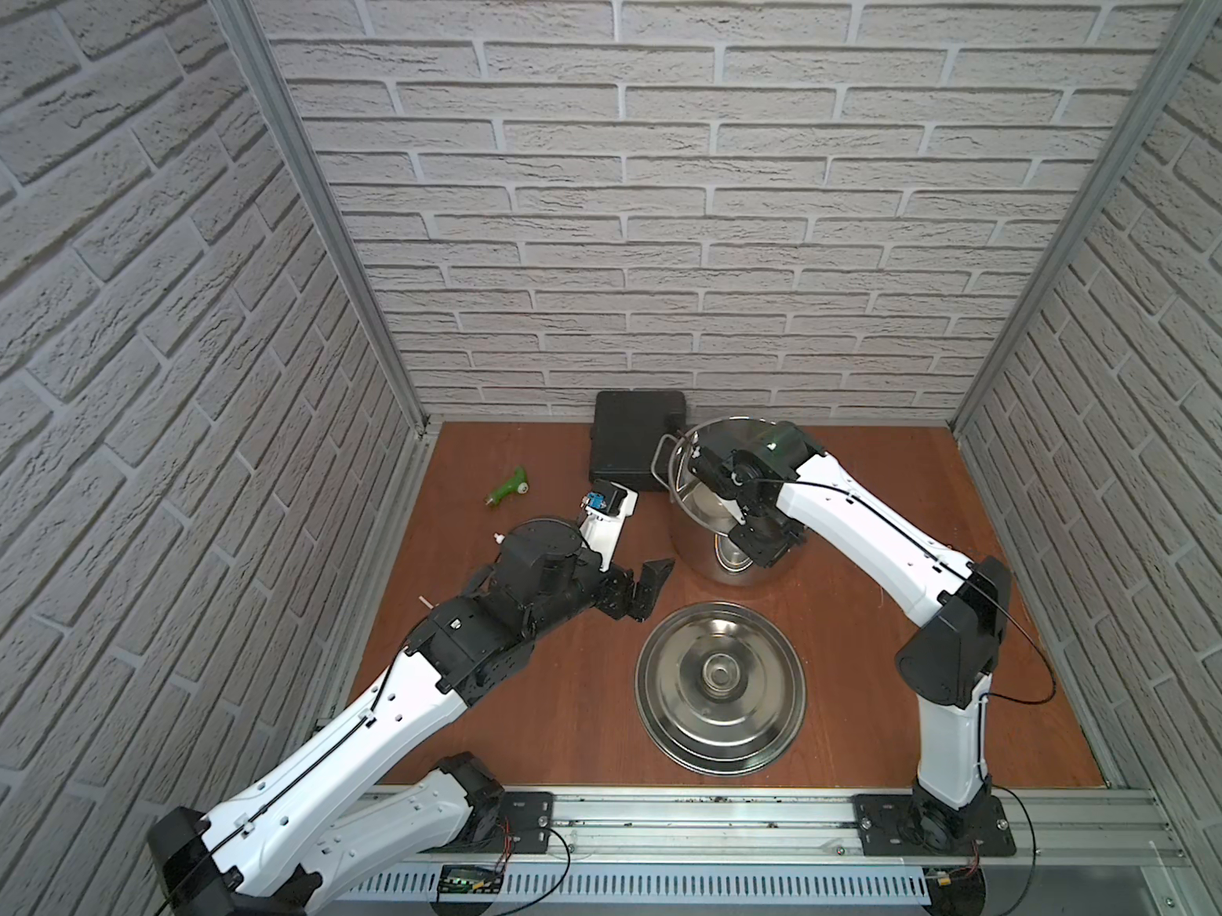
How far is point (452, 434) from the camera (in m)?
1.220
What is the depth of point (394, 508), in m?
1.143
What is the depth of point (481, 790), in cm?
65.6
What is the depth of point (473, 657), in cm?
47.8
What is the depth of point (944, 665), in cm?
49.7
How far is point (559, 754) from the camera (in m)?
0.817
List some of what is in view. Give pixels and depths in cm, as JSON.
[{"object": "stainless steel pot lid", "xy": [721, 685], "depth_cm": 85.8}, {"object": "white ventilation grille strip", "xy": [390, 884], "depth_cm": 71.6}, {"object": "black plastic tool case", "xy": [627, 425], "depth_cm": 116.0}, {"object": "small green circuit board", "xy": [449, 877], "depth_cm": 73.7}, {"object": "green plastic tap fitting", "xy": [517, 482], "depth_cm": 109.3}, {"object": "aluminium front rail", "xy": [627, 828], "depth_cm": 76.6}]
